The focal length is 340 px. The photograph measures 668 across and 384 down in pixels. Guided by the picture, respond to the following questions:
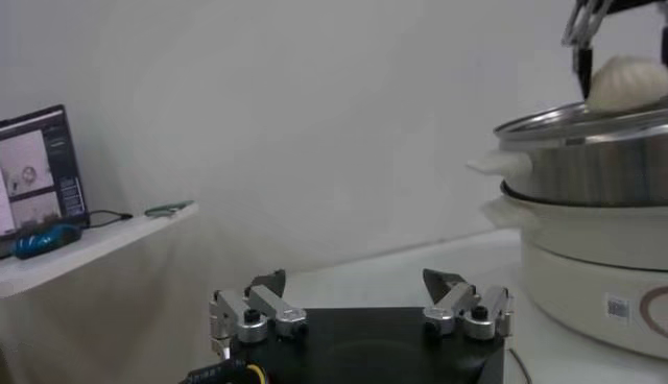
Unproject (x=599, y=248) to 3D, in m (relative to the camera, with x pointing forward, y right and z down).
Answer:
(0.304, 0.235, 0.048)

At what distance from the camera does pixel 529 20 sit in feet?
2.021

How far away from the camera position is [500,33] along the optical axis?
62.7 centimetres

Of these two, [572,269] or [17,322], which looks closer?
[572,269]

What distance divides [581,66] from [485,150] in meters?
0.298

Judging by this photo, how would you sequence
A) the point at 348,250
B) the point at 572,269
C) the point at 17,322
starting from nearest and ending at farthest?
the point at 572,269
the point at 348,250
the point at 17,322

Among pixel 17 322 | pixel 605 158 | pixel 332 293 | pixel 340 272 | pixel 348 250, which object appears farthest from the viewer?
pixel 17 322

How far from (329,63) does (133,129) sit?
458mm

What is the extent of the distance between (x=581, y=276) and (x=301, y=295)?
17.26 inches

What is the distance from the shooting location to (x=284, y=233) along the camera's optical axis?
0.750 m

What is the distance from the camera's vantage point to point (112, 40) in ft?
2.375

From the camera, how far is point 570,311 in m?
0.343

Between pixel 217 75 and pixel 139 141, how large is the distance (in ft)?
0.771

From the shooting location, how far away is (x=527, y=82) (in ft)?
2.082

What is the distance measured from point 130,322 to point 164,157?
427 millimetres

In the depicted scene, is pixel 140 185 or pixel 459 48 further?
pixel 140 185

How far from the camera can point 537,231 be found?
359 mm

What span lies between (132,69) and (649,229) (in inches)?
34.68

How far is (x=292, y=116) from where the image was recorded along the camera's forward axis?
2.310 ft

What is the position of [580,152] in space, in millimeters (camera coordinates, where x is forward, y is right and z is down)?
(292, 209, -36)

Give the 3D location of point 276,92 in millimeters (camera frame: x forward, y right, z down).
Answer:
(700, -125, -210)

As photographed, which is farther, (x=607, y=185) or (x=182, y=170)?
(x=182, y=170)

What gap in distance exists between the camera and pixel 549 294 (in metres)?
0.368
